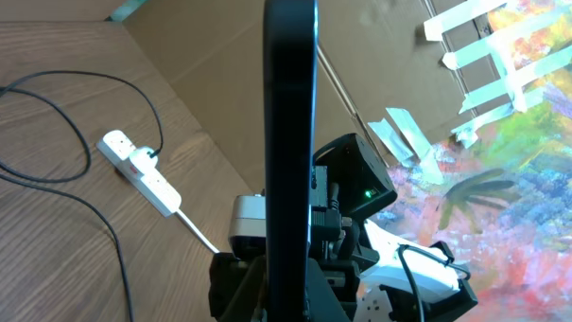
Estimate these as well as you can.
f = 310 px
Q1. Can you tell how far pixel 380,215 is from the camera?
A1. ~112.9 centimetres

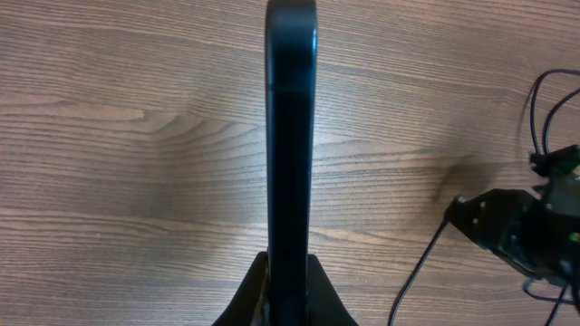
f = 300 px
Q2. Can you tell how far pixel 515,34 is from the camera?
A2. ~42.9 centimetres

